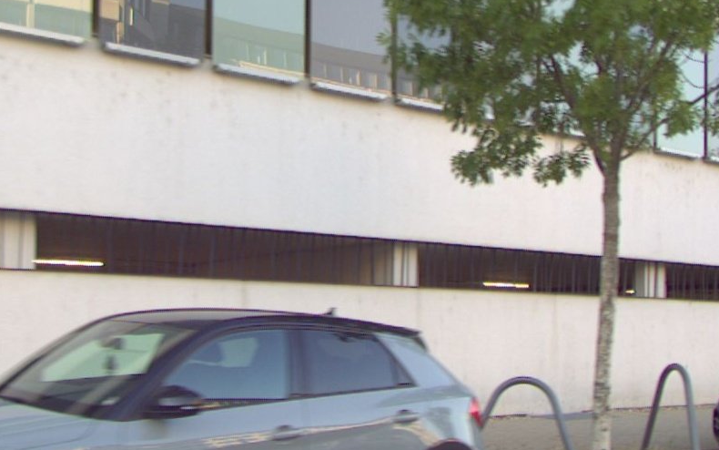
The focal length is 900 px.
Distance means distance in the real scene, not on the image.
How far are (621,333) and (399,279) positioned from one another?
15.8 feet

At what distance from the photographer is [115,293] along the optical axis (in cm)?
936

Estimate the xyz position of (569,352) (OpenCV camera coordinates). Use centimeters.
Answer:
(312, 188, 1413)

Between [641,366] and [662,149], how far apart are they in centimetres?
344

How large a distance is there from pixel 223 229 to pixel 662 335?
7.94 m

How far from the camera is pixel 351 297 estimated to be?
11468 millimetres

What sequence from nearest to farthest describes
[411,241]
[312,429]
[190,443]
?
[190,443] < [312,429] < [411,241]

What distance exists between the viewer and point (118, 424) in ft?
12.6

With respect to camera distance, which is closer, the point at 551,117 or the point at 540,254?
the point at 551,117

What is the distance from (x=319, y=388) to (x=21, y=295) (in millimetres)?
5104

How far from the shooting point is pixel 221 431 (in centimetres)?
418

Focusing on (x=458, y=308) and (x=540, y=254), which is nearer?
(x=458, y=308)

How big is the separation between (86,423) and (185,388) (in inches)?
18.5

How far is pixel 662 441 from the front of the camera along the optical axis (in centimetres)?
1011

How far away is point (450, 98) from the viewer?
881 cm

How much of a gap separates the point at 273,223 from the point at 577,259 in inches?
312

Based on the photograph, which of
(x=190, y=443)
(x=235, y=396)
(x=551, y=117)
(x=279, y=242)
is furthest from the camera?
(x=279, y=242)

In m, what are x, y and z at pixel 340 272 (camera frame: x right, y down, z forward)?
(-0.29, 0.67, 12.95)

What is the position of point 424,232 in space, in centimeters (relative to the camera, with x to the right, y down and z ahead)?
(83, 11, 1234)

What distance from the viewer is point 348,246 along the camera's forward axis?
42.2 ft

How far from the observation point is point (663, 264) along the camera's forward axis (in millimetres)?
18613

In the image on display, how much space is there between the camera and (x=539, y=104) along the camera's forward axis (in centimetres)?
927

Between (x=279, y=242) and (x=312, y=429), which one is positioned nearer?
(x=312, y=429)
